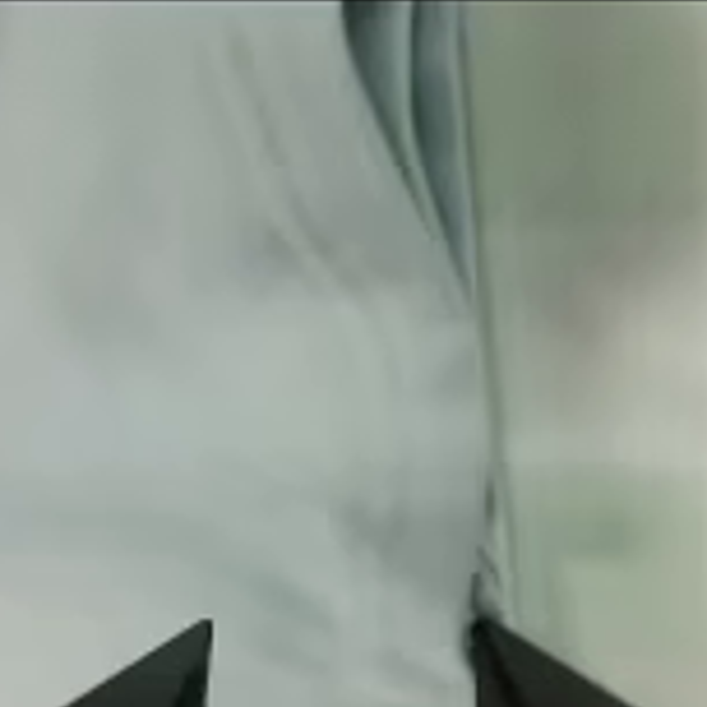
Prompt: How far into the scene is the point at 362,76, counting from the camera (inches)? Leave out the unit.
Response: 6.7

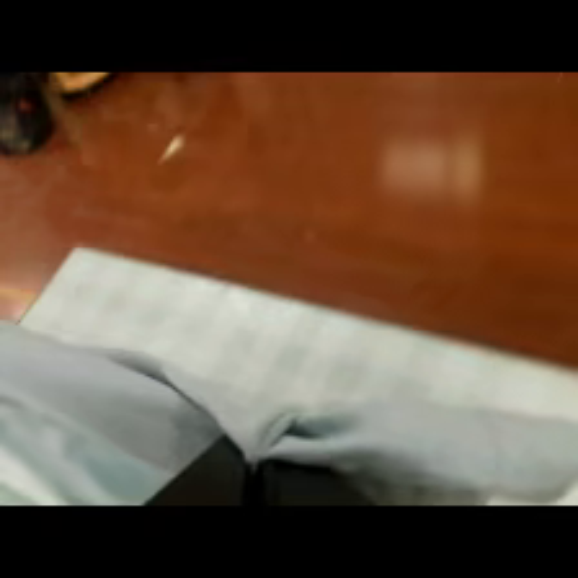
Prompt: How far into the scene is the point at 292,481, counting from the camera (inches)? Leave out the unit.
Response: 5.7

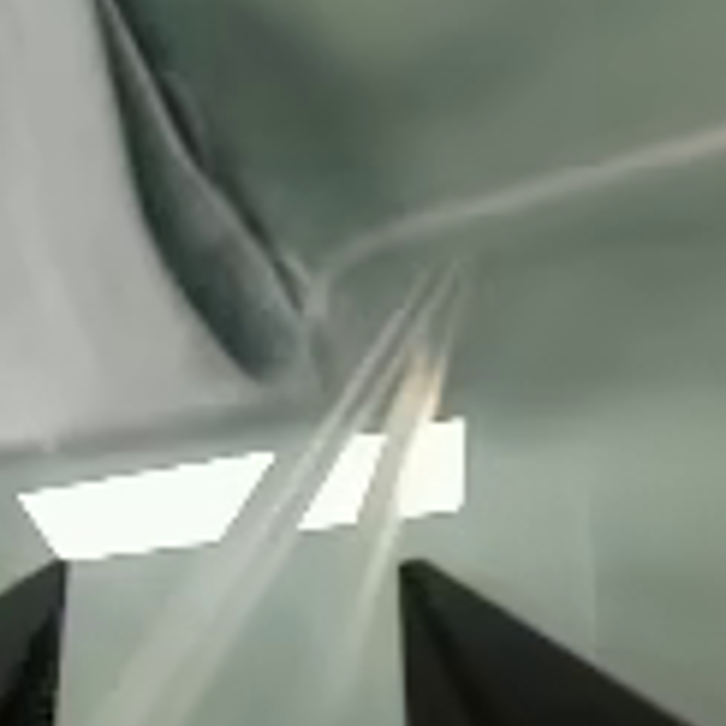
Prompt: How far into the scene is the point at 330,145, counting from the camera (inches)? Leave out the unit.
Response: 6.9

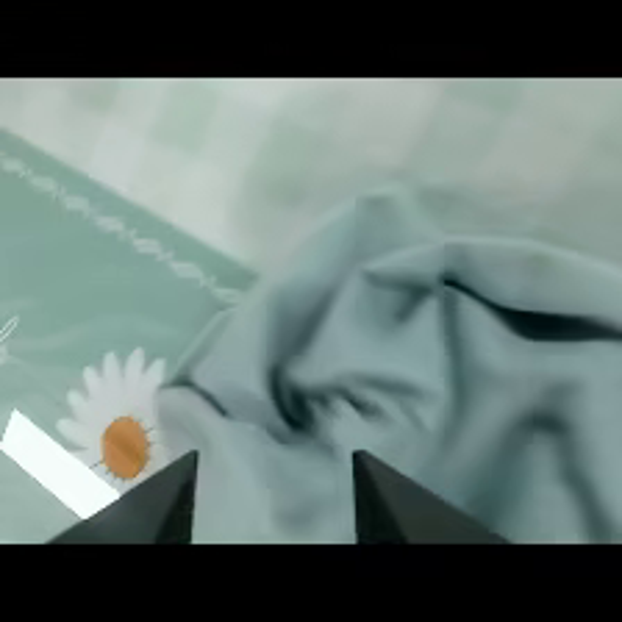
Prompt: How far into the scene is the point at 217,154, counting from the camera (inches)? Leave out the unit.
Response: 15.0

